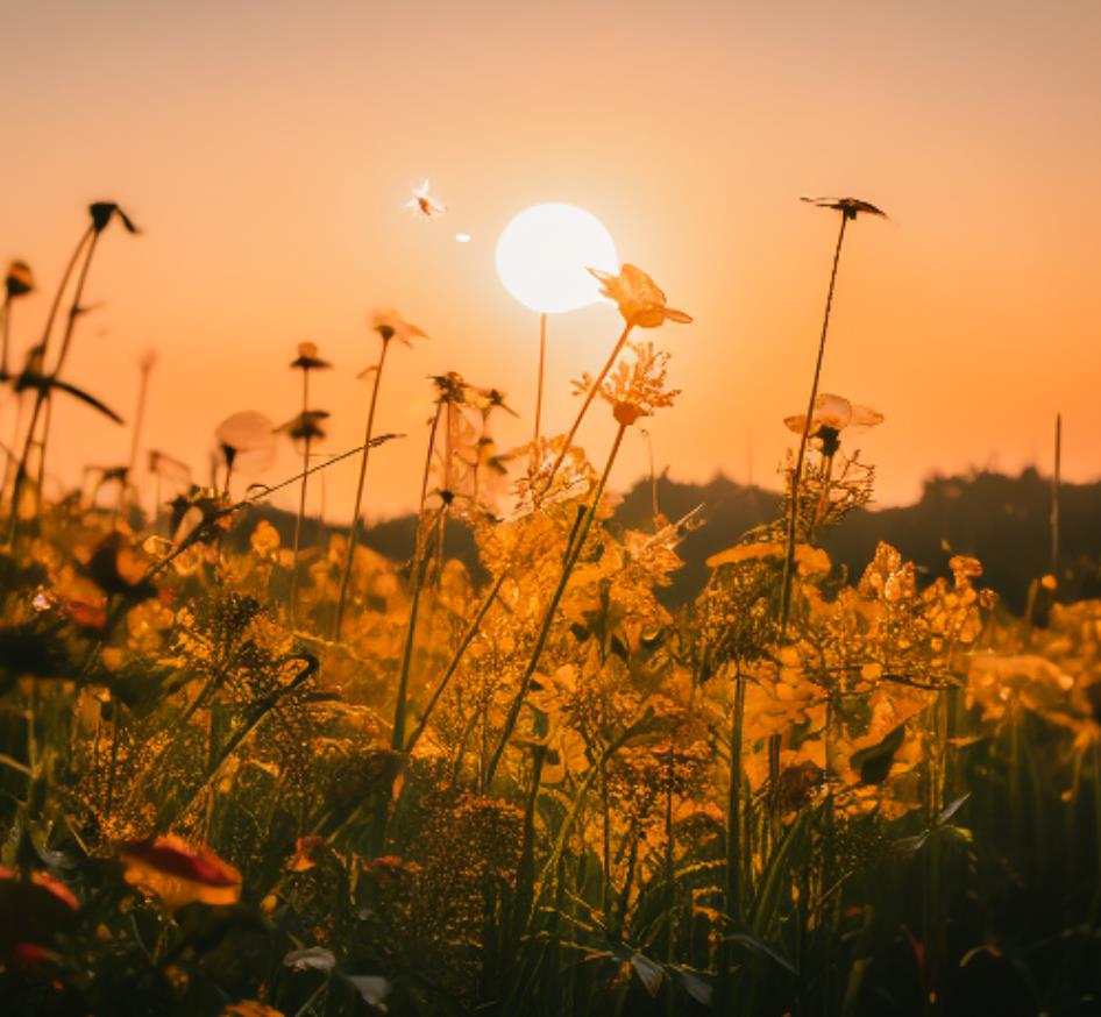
Between the curved stem at pixel (801, 449) and the poppy flower at pixel (179, 872), which is nearer the lens?
the poppy flower
Tell me the actual length of the poppy flower at pixel (179, 872).
approximately 0.05 meters
Kindly provide the distance between the curved stem at pixel (801, 449) and the poppy flower at pixel (179, 872).
approximately 0.47 meters
